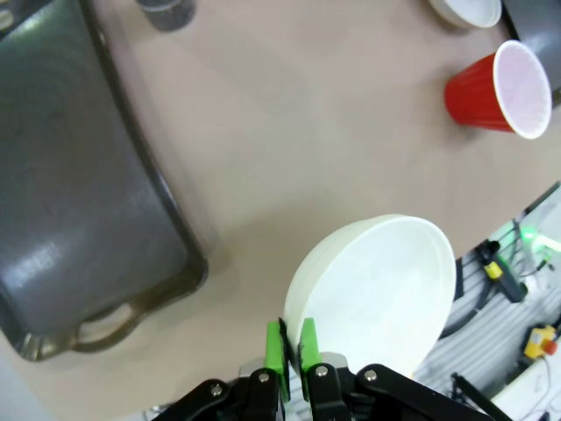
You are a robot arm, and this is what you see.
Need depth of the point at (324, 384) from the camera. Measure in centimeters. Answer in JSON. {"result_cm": 8.8}
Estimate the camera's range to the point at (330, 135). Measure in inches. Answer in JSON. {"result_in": 12.2}
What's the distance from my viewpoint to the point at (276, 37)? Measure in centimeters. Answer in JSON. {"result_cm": 28.4}
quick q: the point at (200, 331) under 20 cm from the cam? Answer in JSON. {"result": false}
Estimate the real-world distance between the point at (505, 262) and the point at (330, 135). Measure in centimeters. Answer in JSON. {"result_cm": 46.8}
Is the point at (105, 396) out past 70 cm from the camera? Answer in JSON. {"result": false}
